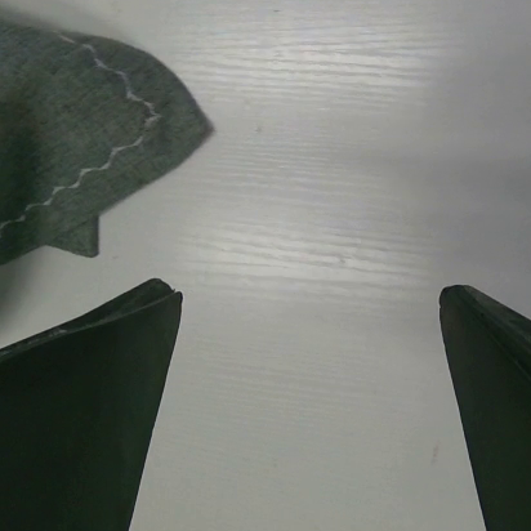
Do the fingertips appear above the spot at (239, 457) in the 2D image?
Yes.
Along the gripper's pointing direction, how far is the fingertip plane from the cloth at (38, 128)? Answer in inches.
4.5 in.
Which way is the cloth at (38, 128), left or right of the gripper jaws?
Left.
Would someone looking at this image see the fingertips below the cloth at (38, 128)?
Yes.
